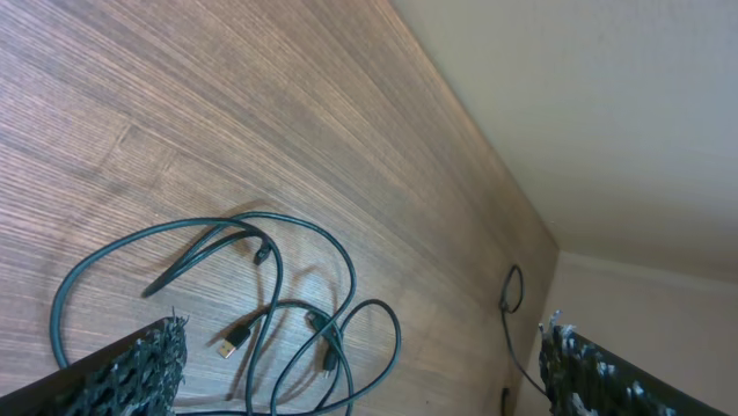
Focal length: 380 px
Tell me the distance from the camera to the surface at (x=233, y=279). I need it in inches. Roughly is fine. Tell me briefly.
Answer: About 14 inches from the camera.
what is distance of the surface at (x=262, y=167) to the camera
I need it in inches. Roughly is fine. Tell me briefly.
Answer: Roughly 14 inches from the viewpoint.
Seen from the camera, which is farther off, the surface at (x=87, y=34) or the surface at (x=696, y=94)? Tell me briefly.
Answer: Farther: the surface at (x=696, y=94)
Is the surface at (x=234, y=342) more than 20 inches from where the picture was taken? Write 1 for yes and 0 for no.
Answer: 0
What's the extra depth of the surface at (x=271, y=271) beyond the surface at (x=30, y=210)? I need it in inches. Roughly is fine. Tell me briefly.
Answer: About 5 inches further away.
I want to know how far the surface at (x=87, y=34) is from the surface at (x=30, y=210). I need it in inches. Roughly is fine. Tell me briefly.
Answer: Around 5 inches.
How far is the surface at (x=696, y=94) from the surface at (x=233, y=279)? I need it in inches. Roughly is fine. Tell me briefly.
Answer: Estimated: 20 inches.
